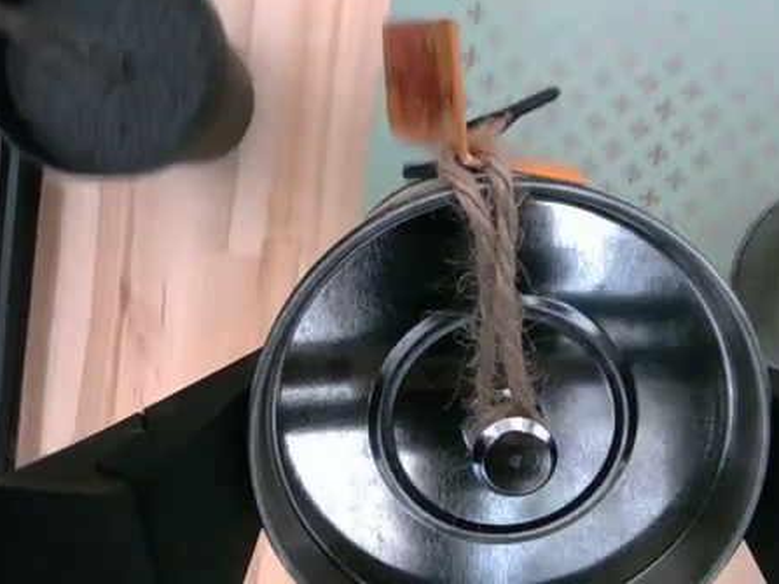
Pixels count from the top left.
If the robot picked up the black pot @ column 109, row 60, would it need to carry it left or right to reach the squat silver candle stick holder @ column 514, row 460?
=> right
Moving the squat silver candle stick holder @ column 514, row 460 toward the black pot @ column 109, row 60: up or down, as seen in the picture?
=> up
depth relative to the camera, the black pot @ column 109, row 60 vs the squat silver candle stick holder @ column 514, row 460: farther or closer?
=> farther
